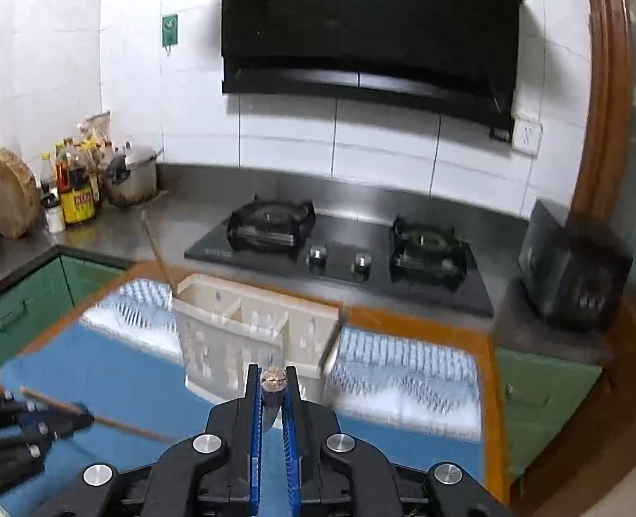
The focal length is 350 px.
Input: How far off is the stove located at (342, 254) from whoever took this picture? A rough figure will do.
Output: Looking through the camera, the stove located at (342, 254) is about 892 millimetres away.
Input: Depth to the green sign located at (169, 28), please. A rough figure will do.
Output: In this image, the depth of the green sign located at (169, 28) is roughly 993 millimetres.
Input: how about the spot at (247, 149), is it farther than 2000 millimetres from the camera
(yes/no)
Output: no
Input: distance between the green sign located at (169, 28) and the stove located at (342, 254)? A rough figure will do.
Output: The actual distance between the green sign located at (169, 28) and the stove located at (342, 254) is close to 1023 millimetres.
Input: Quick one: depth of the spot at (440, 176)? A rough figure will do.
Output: The z-distance from the camera to the spot at (440, 176) is 1061 millimetres.
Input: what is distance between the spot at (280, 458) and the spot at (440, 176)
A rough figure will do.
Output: Straight-line distance, the spot at (280, 458) to the spot at (440, 176): 967 millimetres.
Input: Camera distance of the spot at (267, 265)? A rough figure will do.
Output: The spot at (267, 265) sits 805 millimetres from the camera.
